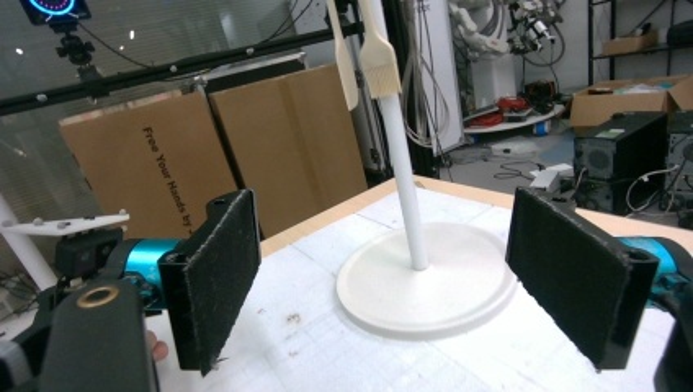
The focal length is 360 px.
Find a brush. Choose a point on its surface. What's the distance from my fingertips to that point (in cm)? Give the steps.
Where the fingertips would meet: at (375, 216), depth ≈ 11.2 cm
Brush: at (378, 61), depth ≈ 32.3 cm
Ahead = object depth - fingertip depth = 32.3 - 11.2 = 21.1 cm
Right of the fingertips ≈ 2.0 cm
Down from the fingertips ≈ -12.9 cm
Distance = √(ahead² + right² + down²) = √(21.1² + 2.0² + (-12.9)²) = 24.8 cm
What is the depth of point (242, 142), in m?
1.900
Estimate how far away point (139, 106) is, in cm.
165.4
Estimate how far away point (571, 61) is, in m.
2.953
